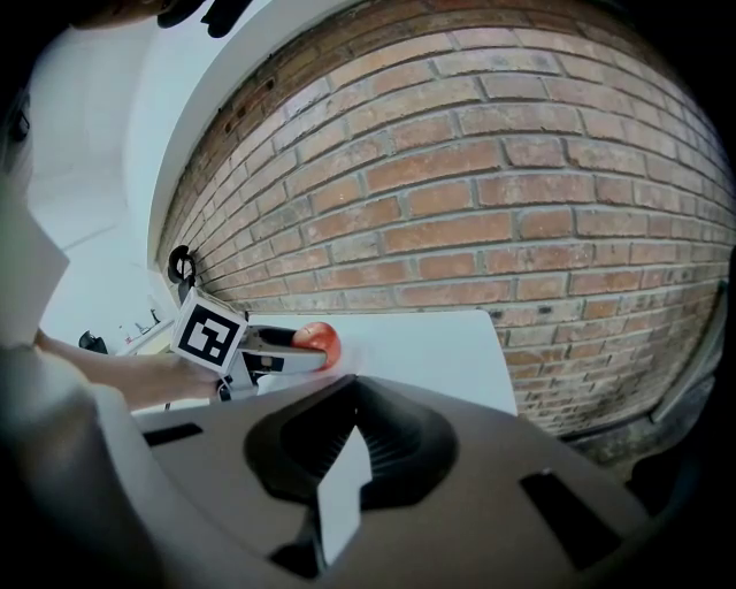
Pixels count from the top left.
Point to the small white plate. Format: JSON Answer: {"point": null}
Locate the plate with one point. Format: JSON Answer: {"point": null}
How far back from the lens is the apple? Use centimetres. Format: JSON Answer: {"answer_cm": 25.3}
